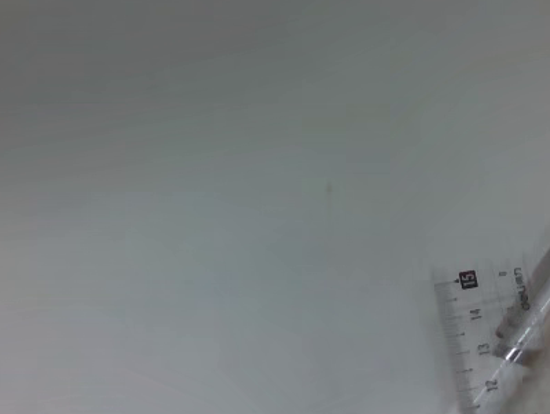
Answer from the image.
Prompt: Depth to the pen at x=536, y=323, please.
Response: 9.9 inches

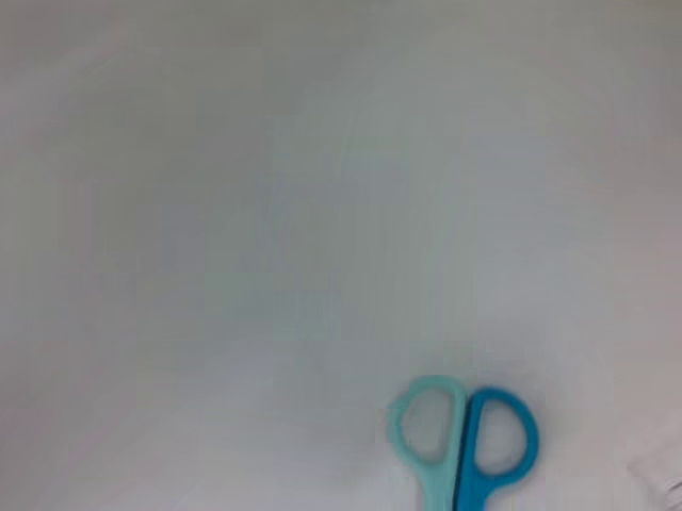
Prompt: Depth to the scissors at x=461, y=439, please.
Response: 9.5 inches

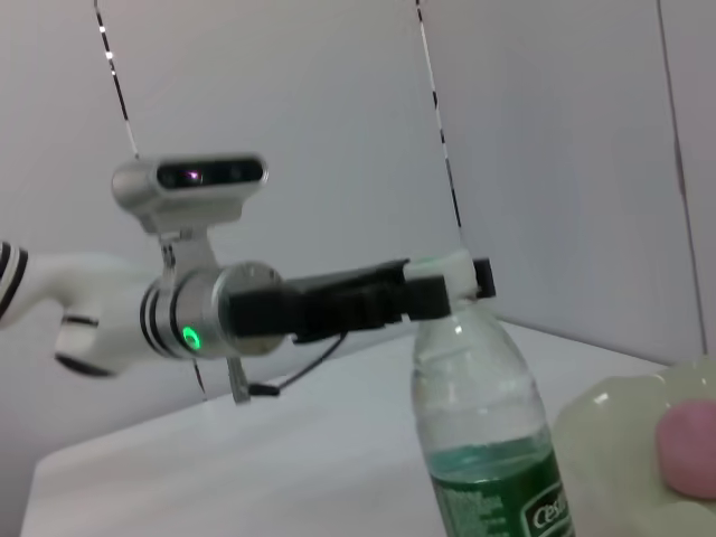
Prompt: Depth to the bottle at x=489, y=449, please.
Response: 11.9 inches

